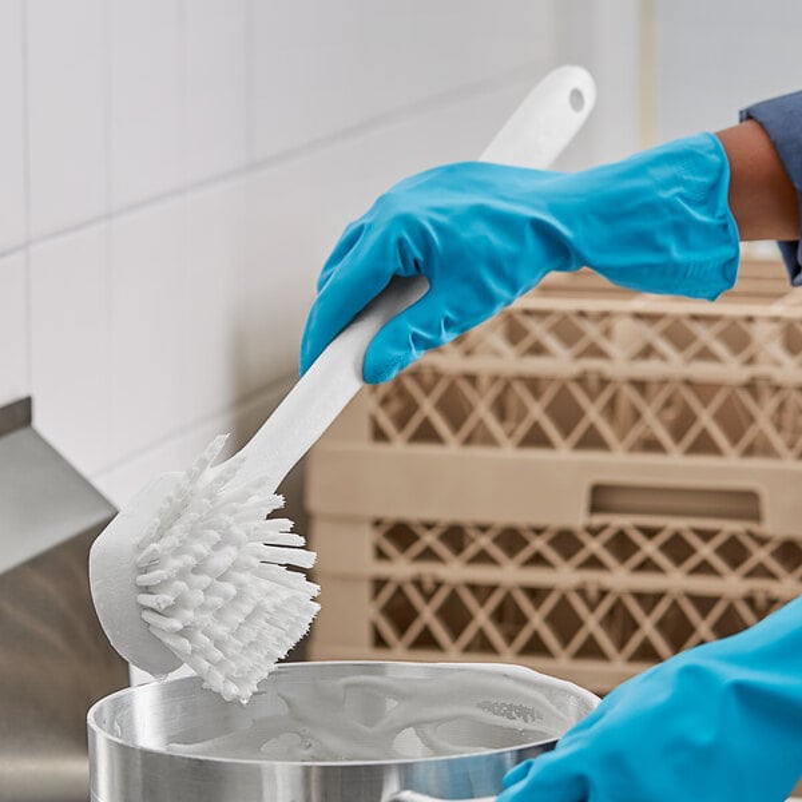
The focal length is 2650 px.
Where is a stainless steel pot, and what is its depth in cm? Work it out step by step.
Location: (329, 734)
Endpoints: (92, 750), (594, 706)
Apparent span = √((594 − 92)² + (750 − 706)²) = 504 px
Real span ≈ 24.6 cm
Distance from the camera = focal length × real span ÷ apparent span = 2650 × 24.6 ÷ 504 = 129.3 cm
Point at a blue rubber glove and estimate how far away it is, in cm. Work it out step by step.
Location: (525, 242)
Endpoints: (321, 290), (726, 198)
Apparent span = √((726 − 321)² + (290 − 198)²) = 415 px
Real span ≈ 23.8 cm
Distance from the camera = focal length × real span ÷ apparent span = 2650 × 23.8 ÷ 415 = 152.0 cm
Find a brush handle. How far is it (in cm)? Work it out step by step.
Location: (349, 348)
Endpoints: (245, 480), (586, 71)
Apparent span = √((586 − 245)² + (480 − 71)²) = 533 px
Real span ≈ 27.7 cm
Distance from the camera = focal length × real span ÷ apparent span = 2650 × 27.7 ÷ 533 = 137.7 cm
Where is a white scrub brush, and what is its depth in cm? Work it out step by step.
Location: (223, 511)
Endpoints: (138, 666), (576, 67)
Apparent span = √((576 − 138)² + (666 − 67)²) = 742 px
Real span ≈ 34.7 cm
Distance from the camera = focal length × real span ÷ apparent span = 2650 × 34.7 ÷ 742 = 123.9 cm
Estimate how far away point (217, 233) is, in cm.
186.1
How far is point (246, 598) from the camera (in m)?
1.244
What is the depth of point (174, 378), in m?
1.806
